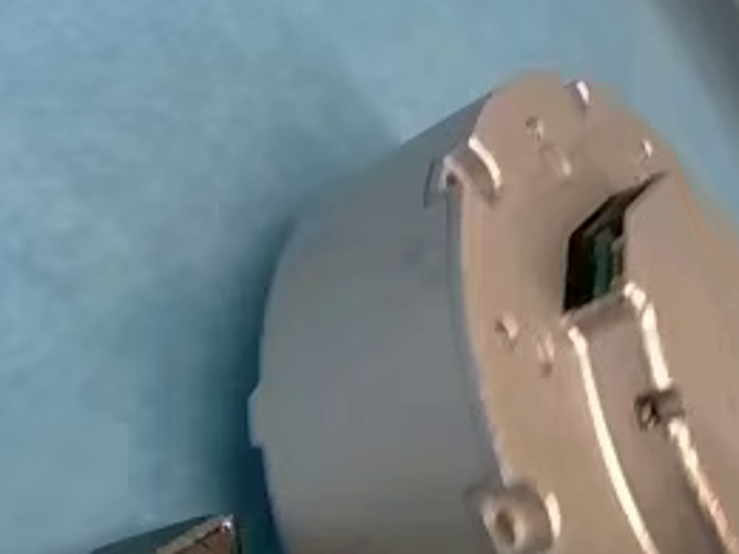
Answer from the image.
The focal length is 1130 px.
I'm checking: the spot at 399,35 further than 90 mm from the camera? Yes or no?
yes

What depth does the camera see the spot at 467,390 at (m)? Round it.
0.10

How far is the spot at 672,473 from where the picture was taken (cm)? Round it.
11

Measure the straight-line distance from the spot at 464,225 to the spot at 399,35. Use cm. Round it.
9

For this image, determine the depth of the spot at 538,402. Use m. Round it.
0.10

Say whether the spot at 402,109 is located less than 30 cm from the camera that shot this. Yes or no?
yes

